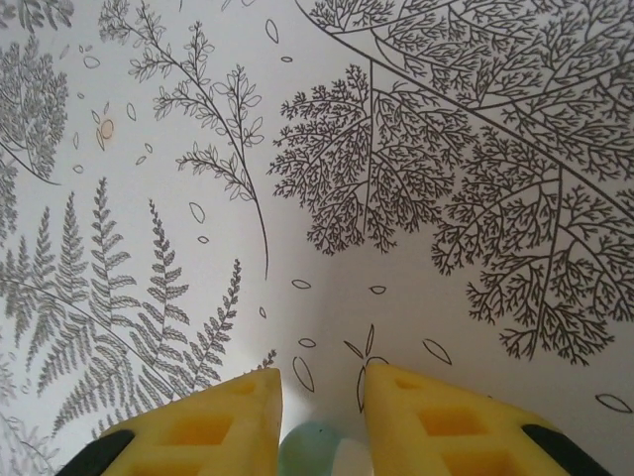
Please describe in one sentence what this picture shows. The picture shows a yellow gripper with dark tips above a pale surface printed with dark line drawings of leaves, ferns and branches, with a rounded teal and white object near the bottom edge.
How far left/right must the TCP travel to sit in line with the point near (308, 451)? left 0.4 cm
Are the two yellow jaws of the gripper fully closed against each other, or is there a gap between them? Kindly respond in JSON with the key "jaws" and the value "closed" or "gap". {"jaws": "gap"}
Do the fingers need to come up or go down in the wrist cam's view to aim at the point near (308, 451)? down
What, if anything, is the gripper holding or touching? A rounded teal and white object is partly visible by the yellow jaws, but it is unclear whether they are touching it.
